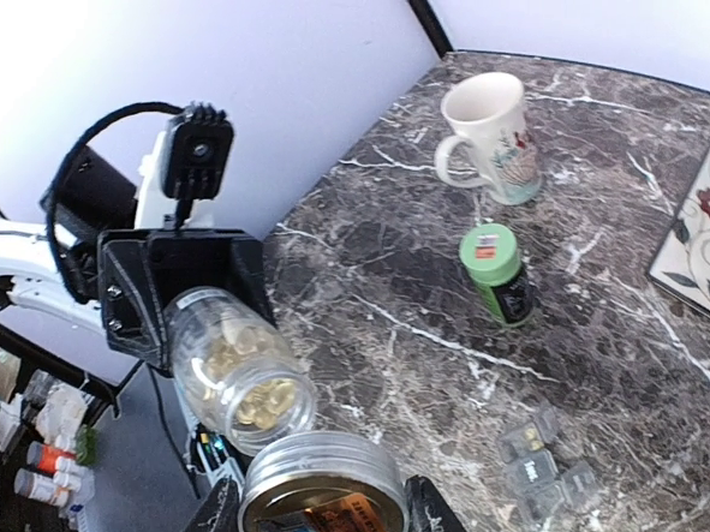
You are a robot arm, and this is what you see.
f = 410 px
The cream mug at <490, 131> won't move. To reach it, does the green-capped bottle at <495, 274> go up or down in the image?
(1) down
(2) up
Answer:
2
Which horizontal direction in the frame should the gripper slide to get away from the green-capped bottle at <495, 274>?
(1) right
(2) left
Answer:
2
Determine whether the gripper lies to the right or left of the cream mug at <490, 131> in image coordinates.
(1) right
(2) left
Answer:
2
